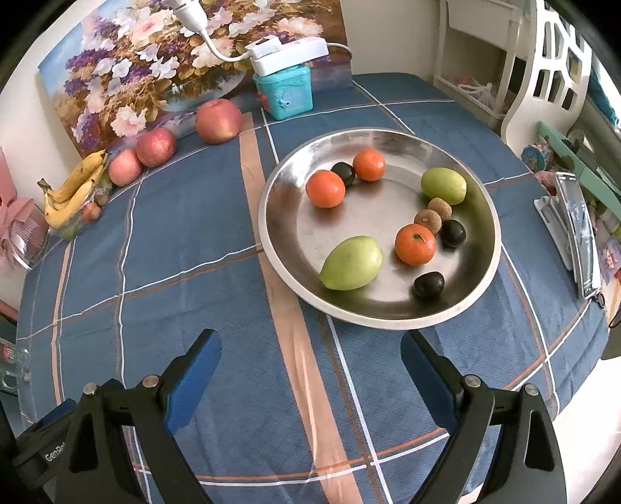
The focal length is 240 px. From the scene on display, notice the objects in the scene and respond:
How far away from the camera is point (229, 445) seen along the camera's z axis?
0.500ft

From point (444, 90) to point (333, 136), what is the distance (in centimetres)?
43.9

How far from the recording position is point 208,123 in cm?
28.9

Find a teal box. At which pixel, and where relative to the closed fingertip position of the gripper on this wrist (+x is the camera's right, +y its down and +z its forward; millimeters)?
[285, 90], offset (-37, -305, 163)

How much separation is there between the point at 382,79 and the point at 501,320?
515 millimetres

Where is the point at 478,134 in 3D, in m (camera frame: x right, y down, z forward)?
(0.285, -0.223, 0.281)

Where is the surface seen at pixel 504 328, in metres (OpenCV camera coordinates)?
(0.181, 0.058, 0.161)

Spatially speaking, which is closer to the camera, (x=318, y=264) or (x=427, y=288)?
(x=427, y=288)

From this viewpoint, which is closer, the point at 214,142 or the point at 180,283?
the point at 180,283

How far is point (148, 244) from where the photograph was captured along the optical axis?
0.258 m

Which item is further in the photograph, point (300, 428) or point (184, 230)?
point (184, 230)

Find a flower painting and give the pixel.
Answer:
[155,58]

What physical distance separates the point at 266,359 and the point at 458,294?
0.166 meters

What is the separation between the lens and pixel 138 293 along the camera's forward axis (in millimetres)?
229

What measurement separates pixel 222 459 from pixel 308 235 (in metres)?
0.228

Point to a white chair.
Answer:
(550, 65)

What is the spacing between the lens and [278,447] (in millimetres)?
150

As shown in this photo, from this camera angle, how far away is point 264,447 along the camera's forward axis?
0.150 m

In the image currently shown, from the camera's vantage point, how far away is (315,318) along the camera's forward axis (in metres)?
0.195

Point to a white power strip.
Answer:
[289,54]

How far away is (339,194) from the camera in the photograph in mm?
220

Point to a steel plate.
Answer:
(287,186)
